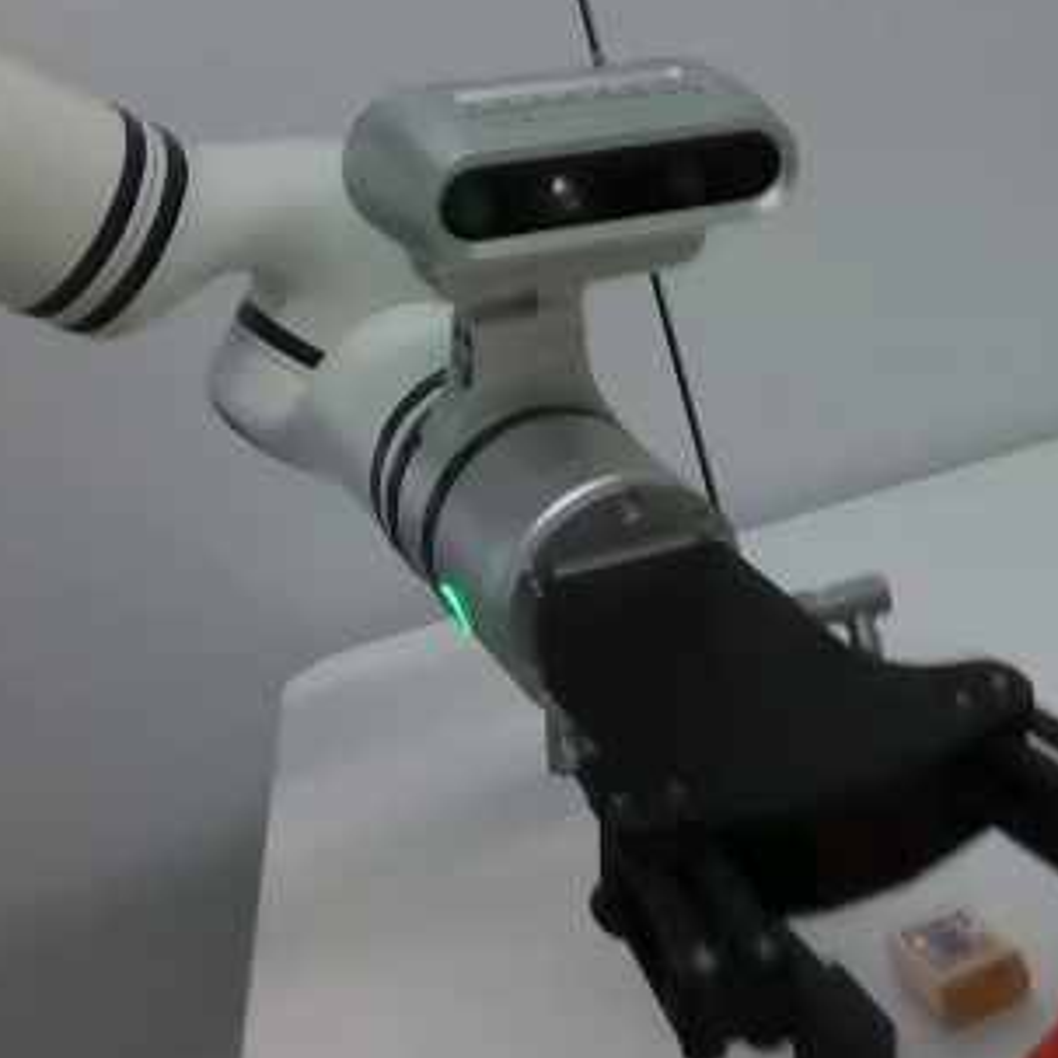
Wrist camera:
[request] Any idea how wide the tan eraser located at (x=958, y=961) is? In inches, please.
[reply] 1.2 in
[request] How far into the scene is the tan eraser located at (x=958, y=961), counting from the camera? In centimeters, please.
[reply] 48.4 cm
